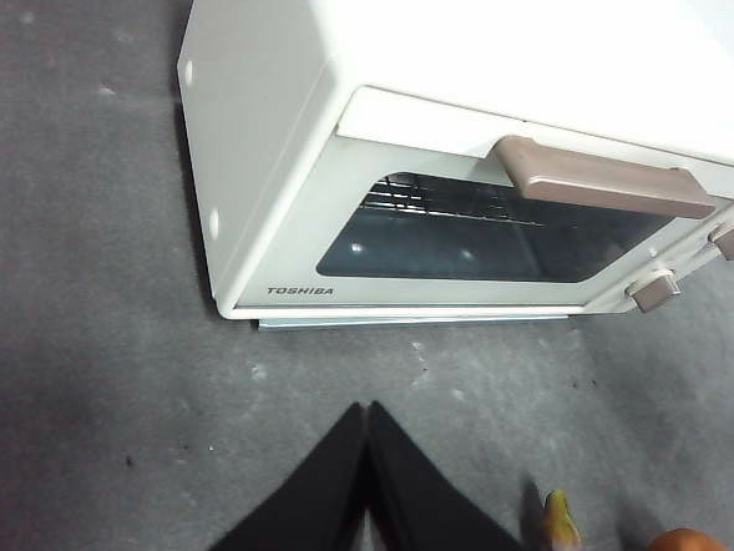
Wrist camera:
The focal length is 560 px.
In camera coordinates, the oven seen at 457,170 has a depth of 0.256 m.
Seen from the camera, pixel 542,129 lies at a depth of 0.241 m.
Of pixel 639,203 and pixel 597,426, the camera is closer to pixel 639,203.
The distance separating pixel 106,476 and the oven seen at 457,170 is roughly 0.221 m.
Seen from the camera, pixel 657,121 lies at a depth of 0.271 m.
